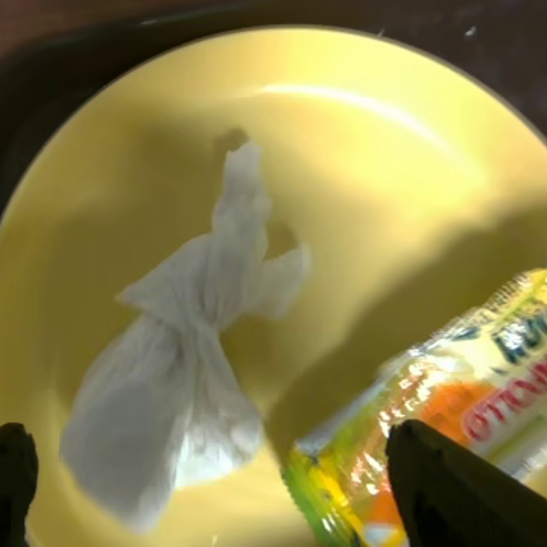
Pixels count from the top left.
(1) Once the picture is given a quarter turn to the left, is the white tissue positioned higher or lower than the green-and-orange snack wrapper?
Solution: lower
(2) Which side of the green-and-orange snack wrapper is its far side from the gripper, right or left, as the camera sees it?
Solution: right
